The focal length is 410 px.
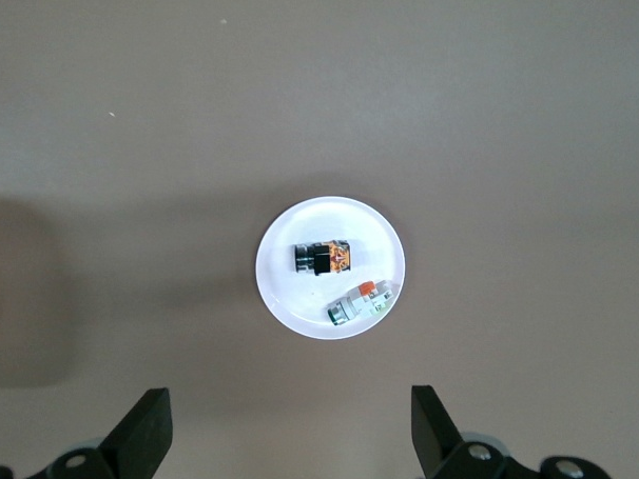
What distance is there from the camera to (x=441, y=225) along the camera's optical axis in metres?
0.516

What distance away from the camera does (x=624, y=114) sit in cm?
49.5

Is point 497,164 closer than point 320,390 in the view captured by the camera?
Yes

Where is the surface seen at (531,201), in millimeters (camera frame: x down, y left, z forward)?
(-48, -268, 513)

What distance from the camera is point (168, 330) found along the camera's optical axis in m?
0.533

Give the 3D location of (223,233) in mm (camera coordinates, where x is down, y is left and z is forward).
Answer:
(-8, 120, 509)

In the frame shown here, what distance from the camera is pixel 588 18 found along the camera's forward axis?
1.546ft

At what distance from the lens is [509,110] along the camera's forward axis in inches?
19.25

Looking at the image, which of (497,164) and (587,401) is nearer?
(497,164)

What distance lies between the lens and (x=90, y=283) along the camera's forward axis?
0.516 m

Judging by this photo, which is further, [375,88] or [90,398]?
[90,398]

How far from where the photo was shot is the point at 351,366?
553 millimetres

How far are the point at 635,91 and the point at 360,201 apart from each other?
1.162 feet

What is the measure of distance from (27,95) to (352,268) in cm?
43.4

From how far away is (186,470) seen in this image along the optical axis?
578 mm

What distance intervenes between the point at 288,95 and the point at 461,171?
22.8cm

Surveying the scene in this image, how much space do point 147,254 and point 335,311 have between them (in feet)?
0.813
